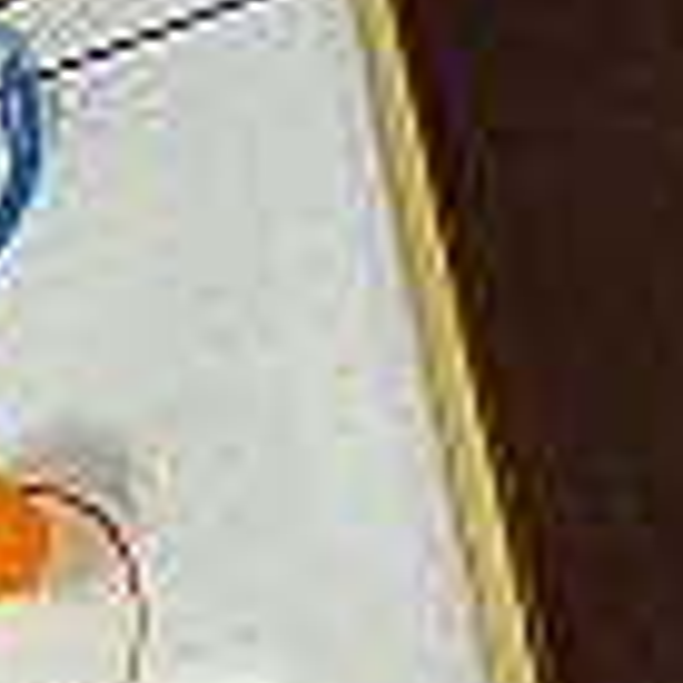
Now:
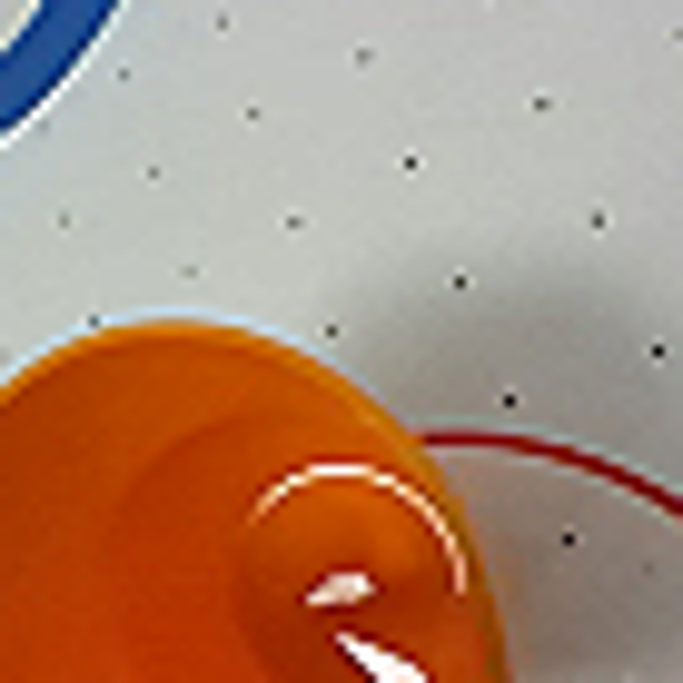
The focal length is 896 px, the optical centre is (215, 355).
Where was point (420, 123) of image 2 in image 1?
[75, 361]
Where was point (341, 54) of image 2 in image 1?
[57, 323]
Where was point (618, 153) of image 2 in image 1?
[132, 394]
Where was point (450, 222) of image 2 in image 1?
[74, 405]
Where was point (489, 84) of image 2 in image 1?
[102, 353]
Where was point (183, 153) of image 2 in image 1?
out of view
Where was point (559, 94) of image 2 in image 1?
[121, 365]
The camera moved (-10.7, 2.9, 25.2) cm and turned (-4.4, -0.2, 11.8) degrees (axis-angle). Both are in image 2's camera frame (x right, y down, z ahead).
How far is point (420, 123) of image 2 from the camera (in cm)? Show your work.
In image 1: (75, 361)
Lens distortion: small
With the camera's turn undone = (75, 361) rotated by (4.4, 0.2, -11.8) degrees = (75, 321)
Disparity in x = 75 - 420 = -345 px
Pixels from centre = 75 - 215 = -140 px
Depth = (focal length * move right - pixels from centre * move ahead) / disparity = (896 * (-10.7) - (-140) * 25.2) / (-345) = (-9587.2 - (-3528)) / (-345) = -6059.2 / (-345) = 17.6 cm
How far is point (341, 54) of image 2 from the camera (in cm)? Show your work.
In image 1: (57, 323)
Lens distortion: small
With the camera's turn undone = (57, 323) rotated by (4.4, 0.2, -11.8) degrees = (49, 287)
Disparity in x = 49 - 341 = -292 px
Pixels from centre = 49 - 215 = -166 px
Depth = (focal length * move right - pixels from centre * move ahead) / disparity = (896 * (-10.7) - (-166) * 25.2) / (-292) = (-9587.2 - (-4183.2)) / (-292) = -5404 / (-292) = 18.5 cm
